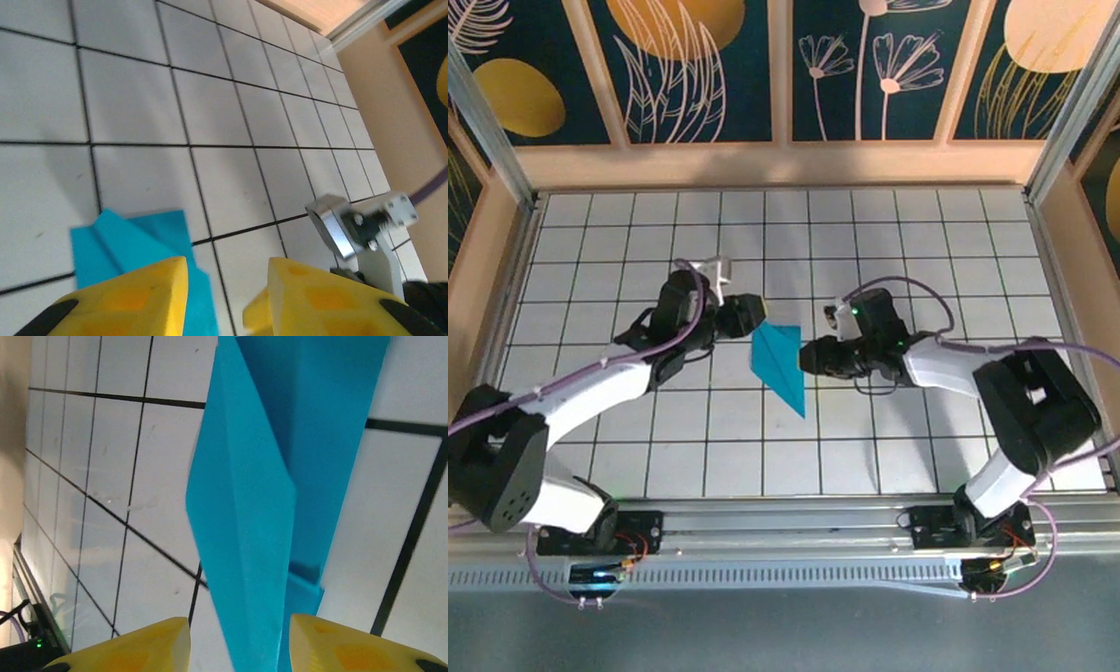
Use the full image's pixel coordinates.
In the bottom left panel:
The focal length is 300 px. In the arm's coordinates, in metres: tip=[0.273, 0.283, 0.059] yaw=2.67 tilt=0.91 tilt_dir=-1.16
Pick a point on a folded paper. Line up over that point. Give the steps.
Folded paper: pixel (285, 487)
Spot straight below the gripper: (313, 606)
Gap right in the picture: about -0.004 m
Gap up in the picture: about 0.049 m
Picture right, in the arm's axes = (cos(yaw), sin(yaw)) = (cos(2.67), sin(2.67)) = (-0.891, 0.454)
Picture up, in the arm's axes = (-sin(yaw), cos(yaw)) = (-0.454, -0.891)
Move = gap right * picture right + gap up * picture up = -0.004 * (-0.891, 0.454) + 0.049 * (-0.454, -0.891) = (-0.019, -0.045) m
Target = tip + move = (0.273, 0.283) + (-0.019, -0.045) = (0.254, 0.238) m
Length of the move = sqrt((-0.019)^2 + (-0.045)^2) = 0.049 m
Already lined up (within 0.02 m)? 0.049 >= 0.02, so no
